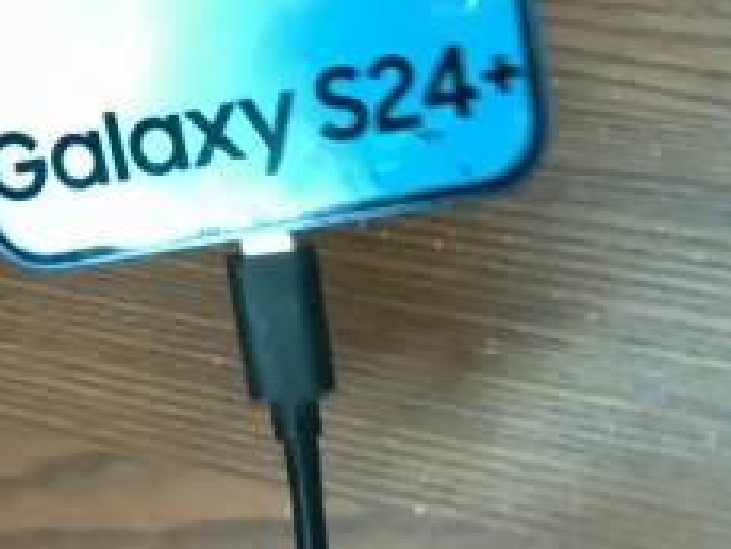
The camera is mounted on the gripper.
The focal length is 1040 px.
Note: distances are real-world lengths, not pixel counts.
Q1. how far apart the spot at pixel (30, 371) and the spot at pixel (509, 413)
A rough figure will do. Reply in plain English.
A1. I get 13 centimeters.

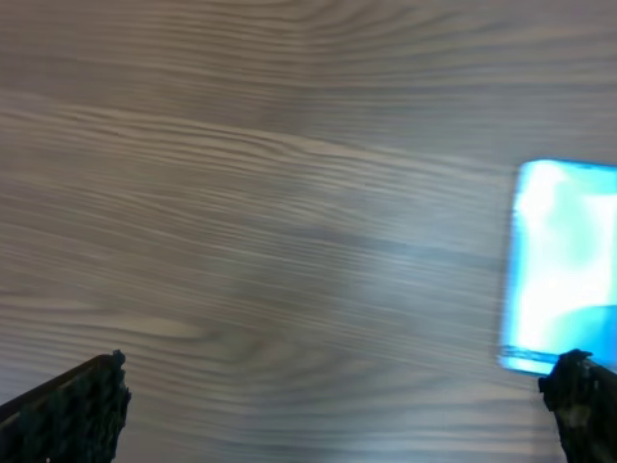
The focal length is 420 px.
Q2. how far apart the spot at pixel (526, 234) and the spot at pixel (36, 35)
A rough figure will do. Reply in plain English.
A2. I get 44 centimeters.

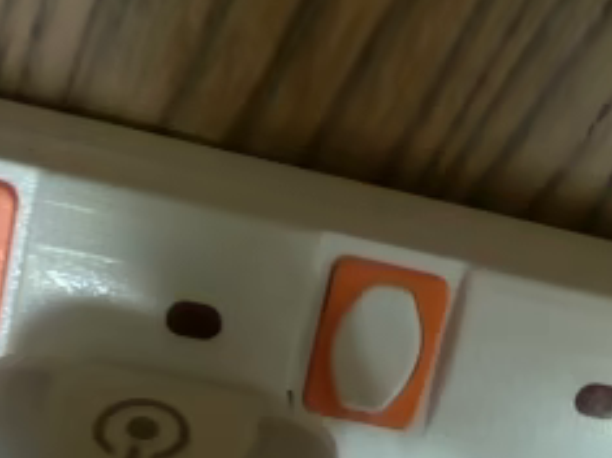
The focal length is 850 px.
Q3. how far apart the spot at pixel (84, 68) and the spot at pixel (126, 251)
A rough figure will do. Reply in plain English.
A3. I get 3 centimeters.

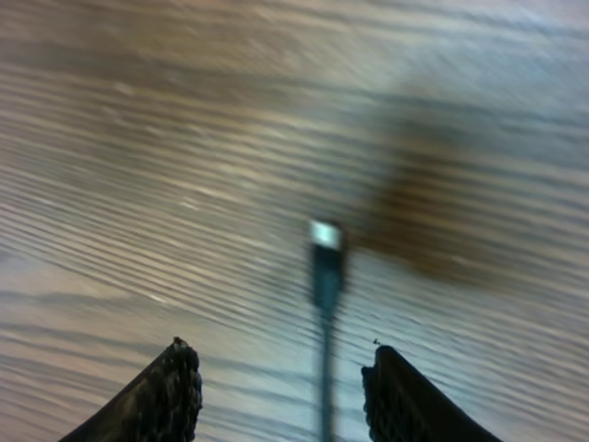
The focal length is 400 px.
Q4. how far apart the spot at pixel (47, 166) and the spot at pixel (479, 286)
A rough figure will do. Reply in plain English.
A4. I get 17 centimeters.

